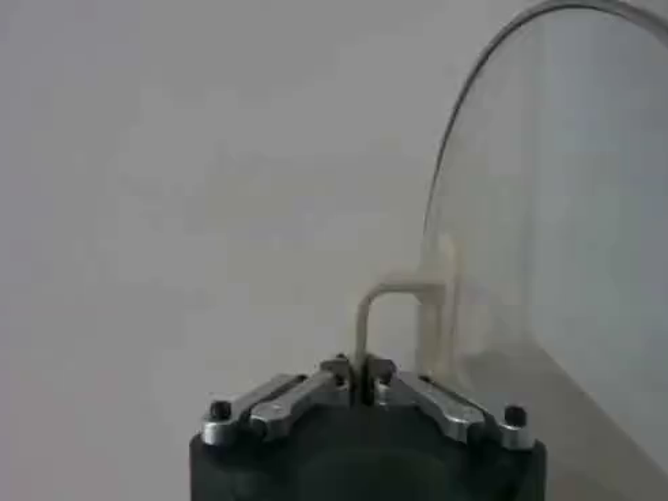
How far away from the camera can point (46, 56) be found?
1.633 feet

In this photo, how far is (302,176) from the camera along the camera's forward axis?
483 mm

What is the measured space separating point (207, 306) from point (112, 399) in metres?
0.154

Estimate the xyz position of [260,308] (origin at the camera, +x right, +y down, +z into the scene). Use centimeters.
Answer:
(-8.0, 6.3, 49.1)

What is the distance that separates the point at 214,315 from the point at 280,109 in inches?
9.25

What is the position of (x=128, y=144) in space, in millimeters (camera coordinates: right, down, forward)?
(-227, -116, 493)

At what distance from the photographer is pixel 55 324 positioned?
0.505 m

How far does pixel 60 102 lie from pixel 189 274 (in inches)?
9.49

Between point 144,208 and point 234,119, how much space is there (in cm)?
14.0

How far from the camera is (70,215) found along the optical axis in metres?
0.500

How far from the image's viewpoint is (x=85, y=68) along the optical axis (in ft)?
1.622

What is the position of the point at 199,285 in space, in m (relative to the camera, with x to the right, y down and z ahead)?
(-0.148, 0.038, 0.494)

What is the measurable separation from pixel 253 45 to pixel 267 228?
19.7cm

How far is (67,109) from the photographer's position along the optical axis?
49.7 centimetres

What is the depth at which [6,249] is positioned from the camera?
50.6cm

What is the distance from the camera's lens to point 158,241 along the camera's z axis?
49.5 cm

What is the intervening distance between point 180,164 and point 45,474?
38.9 cm

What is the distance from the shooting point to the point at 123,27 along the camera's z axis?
0.491 m
